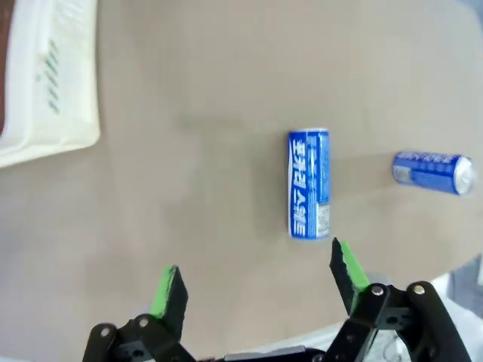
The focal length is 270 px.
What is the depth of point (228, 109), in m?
0.33
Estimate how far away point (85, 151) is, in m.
0.30
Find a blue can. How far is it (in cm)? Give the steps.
Pixel: (309, 146)
Edge pixels: (308, 129), (309, 239)
Size in pixels = sqrt((309 - 308)^2 + (239 - 129)^2) = 110 px
Real size ≈ 12.9 cm
Depth = focal length * real size / size in pixels = 270 * 12.9 / 110 = 31.7 cm
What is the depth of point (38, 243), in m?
0.30
